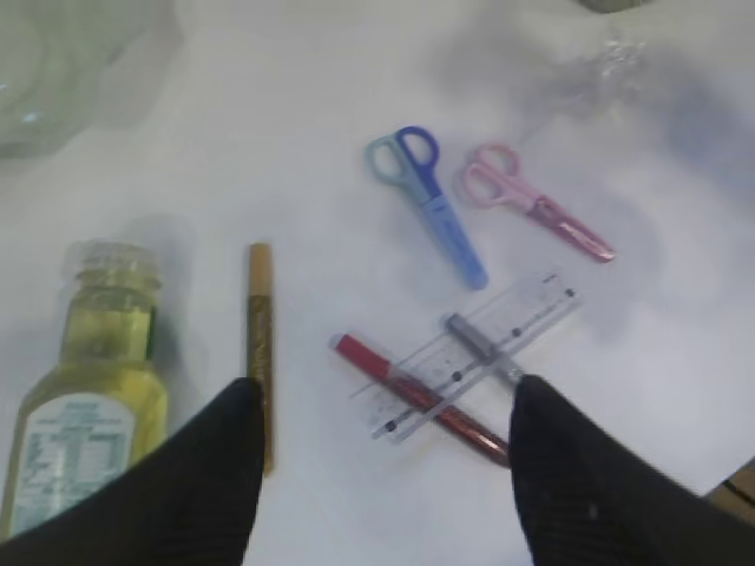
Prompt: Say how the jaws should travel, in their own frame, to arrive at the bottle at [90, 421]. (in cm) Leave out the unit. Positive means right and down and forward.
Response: (-12.8, 8.2, 11.0)

